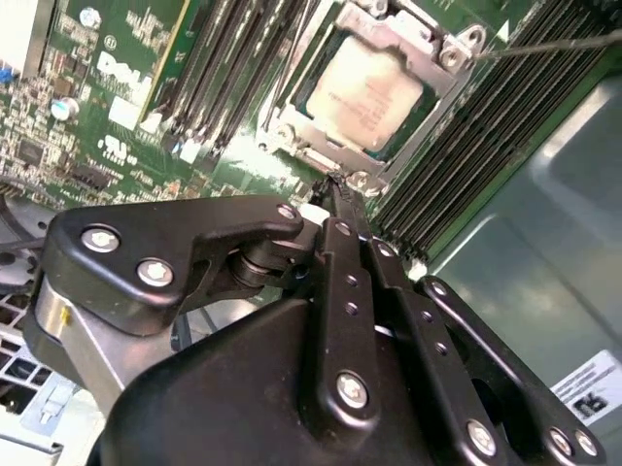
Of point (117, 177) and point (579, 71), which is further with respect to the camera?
point (117, 177)

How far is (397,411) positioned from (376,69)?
0.475 feet

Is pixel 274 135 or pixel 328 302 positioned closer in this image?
pixel 328 302

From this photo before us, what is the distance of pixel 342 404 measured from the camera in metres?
0.061

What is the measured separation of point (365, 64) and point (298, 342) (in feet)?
0.443

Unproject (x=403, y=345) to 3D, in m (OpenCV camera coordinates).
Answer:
(0.022, 0.027, 0.091)

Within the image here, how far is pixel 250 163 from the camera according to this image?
0.202 metres

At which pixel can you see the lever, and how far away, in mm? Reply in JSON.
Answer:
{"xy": [546, 47], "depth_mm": 170}

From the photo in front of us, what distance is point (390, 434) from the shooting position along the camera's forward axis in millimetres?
69

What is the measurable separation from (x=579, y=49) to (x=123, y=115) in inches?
8.49

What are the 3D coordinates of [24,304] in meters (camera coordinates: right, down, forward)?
(-0.176, 0.046, 0.234)

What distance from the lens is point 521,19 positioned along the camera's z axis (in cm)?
16.7

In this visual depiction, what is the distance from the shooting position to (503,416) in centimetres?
9.6

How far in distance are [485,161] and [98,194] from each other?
209 mm

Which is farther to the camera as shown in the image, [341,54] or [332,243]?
[341,54]

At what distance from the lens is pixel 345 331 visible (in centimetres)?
7.7

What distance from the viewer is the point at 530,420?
0.285 ft

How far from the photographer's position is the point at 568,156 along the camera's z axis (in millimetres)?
183

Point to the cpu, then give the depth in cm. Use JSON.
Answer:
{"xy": [367, 92], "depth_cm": 17.6}
